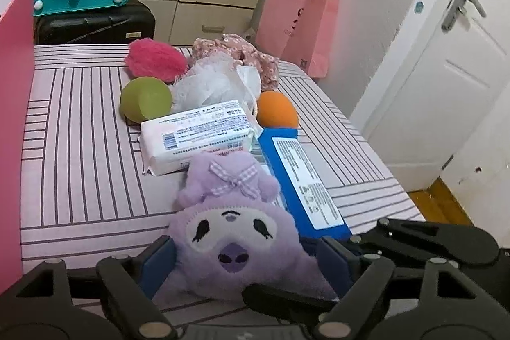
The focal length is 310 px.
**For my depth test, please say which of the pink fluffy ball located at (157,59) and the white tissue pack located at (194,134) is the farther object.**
The pink fluffy ball is farther.

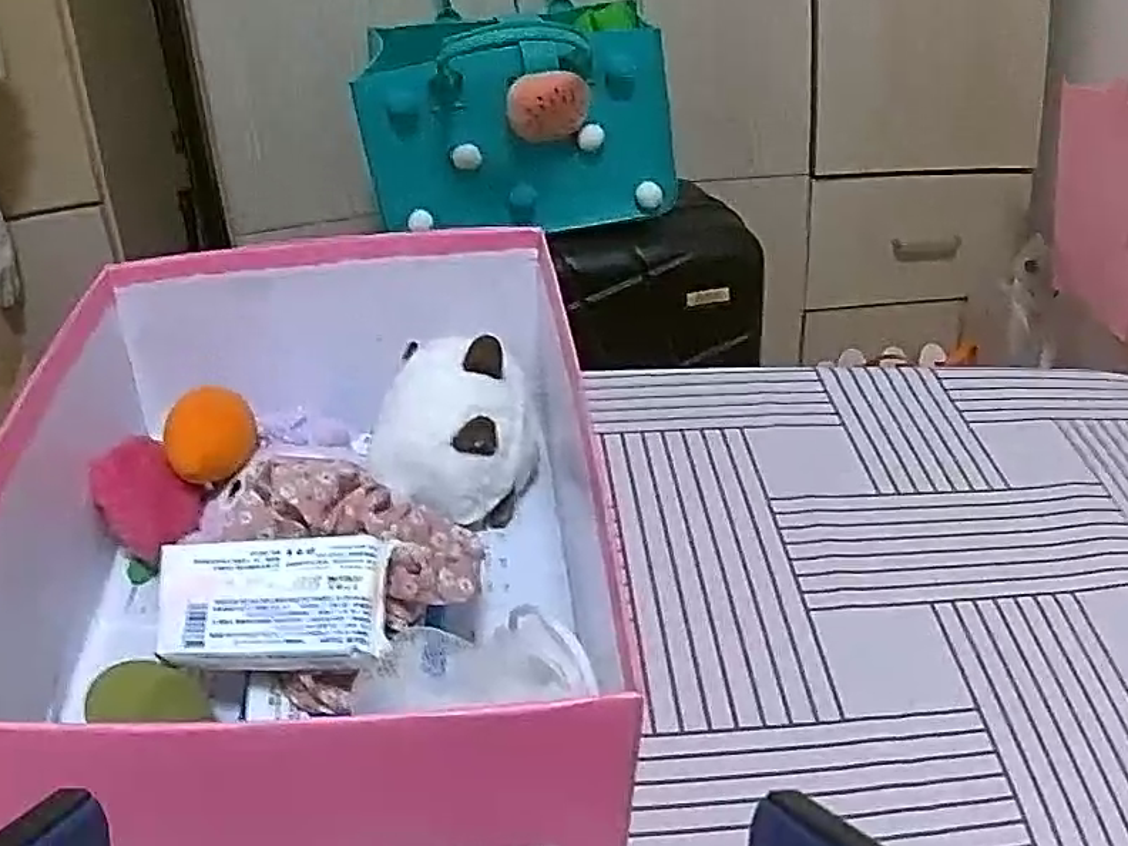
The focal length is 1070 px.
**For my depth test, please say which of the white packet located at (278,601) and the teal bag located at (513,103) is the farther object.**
The teal bag is farther.

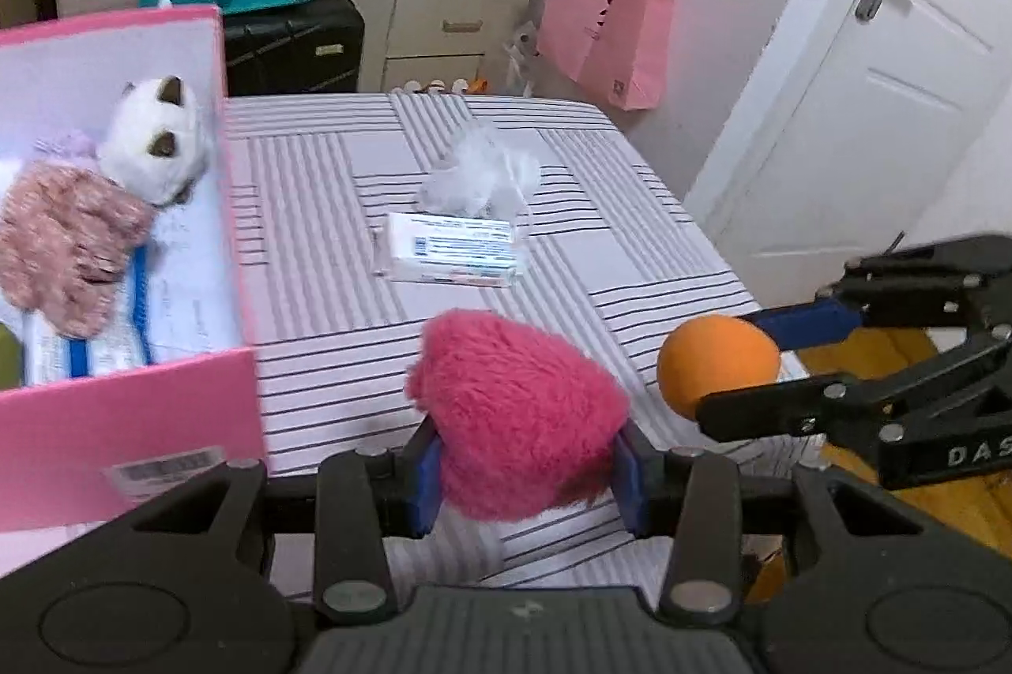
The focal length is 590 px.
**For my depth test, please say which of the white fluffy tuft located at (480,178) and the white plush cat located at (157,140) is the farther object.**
The white fluffy tuft is farther.

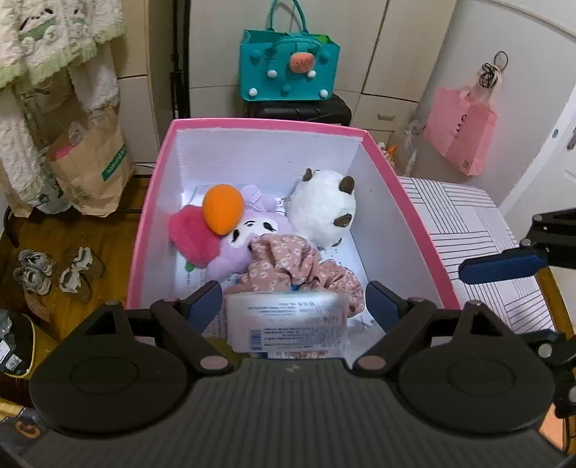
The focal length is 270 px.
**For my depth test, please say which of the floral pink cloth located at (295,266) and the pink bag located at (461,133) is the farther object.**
The pink bag is farther.

